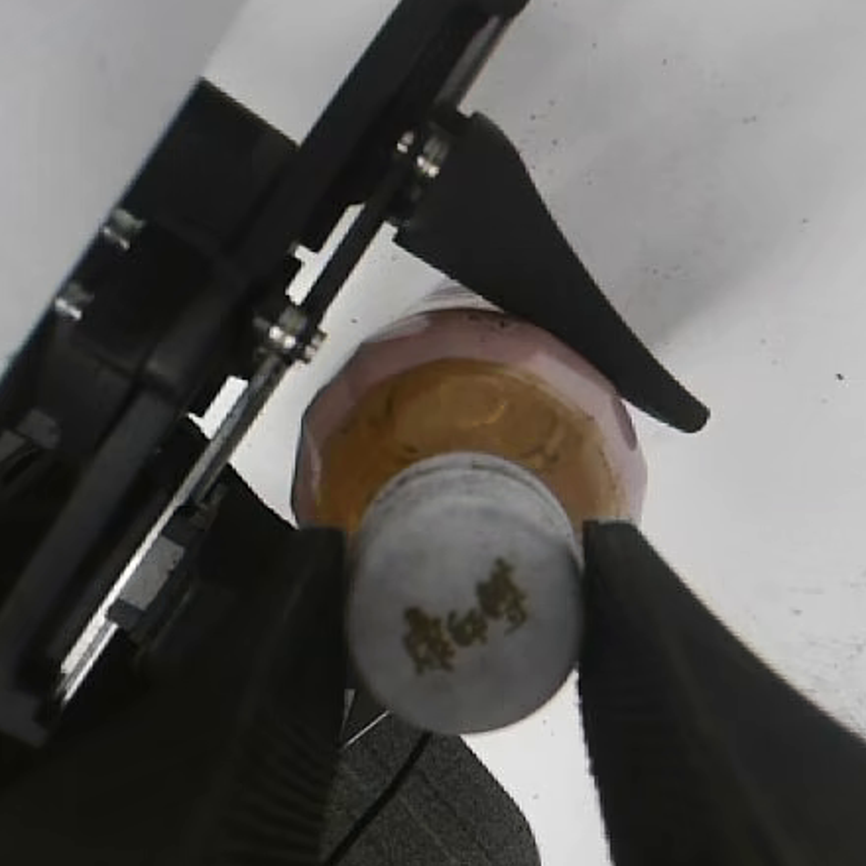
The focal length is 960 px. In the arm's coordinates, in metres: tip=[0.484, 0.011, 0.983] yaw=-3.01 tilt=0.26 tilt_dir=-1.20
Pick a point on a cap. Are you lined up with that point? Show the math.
Cap: at (463, 615)
Going straight down, the gripper lands at: (467, 603)
Offset right in the image ≈ 0.001 m
Offset up in the image ≈ 0.005 m
Image right, in the arm's axes = (cos(yaw), sin(yaw)) = (cos(-3.01), sin(-3.01)) = (-0.991, -0.131)
Image up, in the arm's axes = (-sin(yaw), cos(yaw)) = (0.131, -0.991)
Move = offset right × image right + offset up × image up = 0.001 × (-0.991, -0.131) + 0.005 × (0.131, -0.991) = (0.000, -0.005) m
Target = tip + move = (0.484, 0.011) + (0.000, -0.005) = (0.484, 0.006) m
Length of the move = √(0.000² + (-0.005)²) = 0.005 m
Lined up (within 0.02 m)? 0.005 < 0.02, so yes
